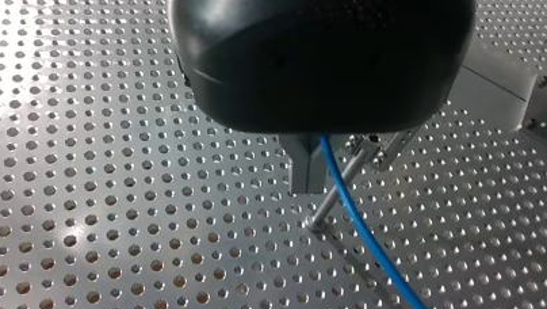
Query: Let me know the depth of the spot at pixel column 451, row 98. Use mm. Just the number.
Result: 446
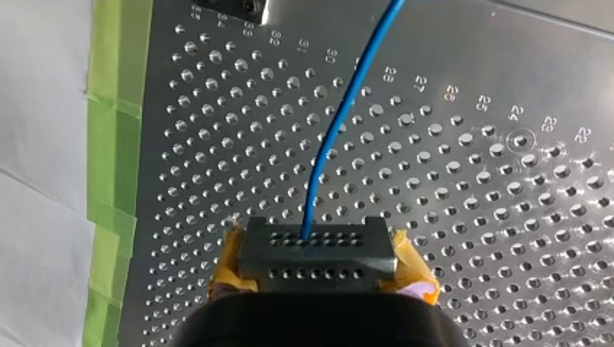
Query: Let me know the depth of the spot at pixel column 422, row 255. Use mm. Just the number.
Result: 318
